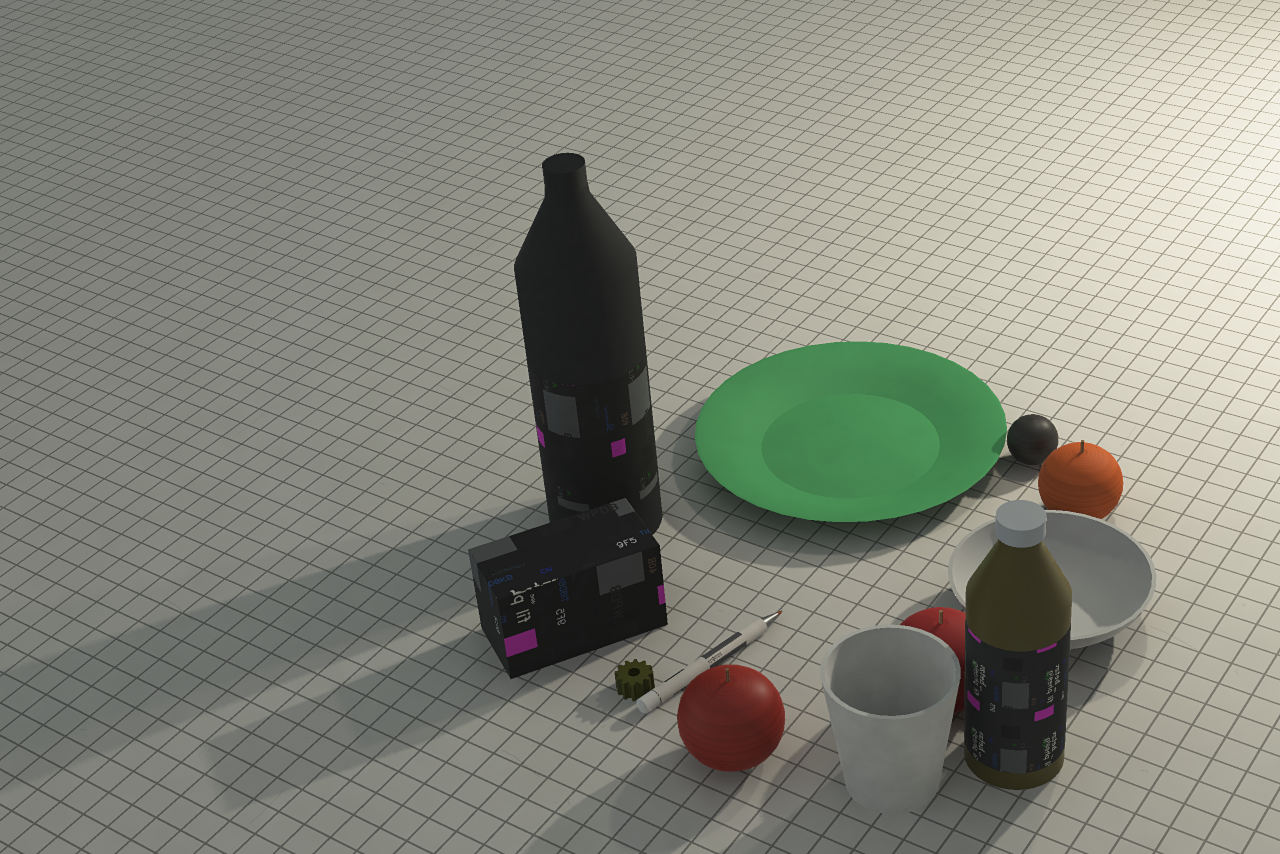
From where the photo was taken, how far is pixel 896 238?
74.16 inches

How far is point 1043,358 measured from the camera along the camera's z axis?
1.702 m

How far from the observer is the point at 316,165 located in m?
2.105

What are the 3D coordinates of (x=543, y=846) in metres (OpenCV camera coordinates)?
(-0.062, 0.269, 1.299)

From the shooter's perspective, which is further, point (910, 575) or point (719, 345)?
point (719, 345)

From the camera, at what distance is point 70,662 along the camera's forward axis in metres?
1.488

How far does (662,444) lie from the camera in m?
1.648

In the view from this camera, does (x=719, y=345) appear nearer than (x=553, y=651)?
No

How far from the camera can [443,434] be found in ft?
5.532

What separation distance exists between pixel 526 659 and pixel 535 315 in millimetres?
243

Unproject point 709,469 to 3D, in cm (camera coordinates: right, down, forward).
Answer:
(5.4, 3.3, 157.7)

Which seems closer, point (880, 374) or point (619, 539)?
point (619, 539)

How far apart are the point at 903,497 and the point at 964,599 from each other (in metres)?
0.142

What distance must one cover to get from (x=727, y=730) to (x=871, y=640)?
10.9 cm

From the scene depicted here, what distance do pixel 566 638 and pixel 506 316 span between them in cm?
47.5

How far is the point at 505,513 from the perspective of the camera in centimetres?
159.0

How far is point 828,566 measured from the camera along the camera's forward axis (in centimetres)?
150.3
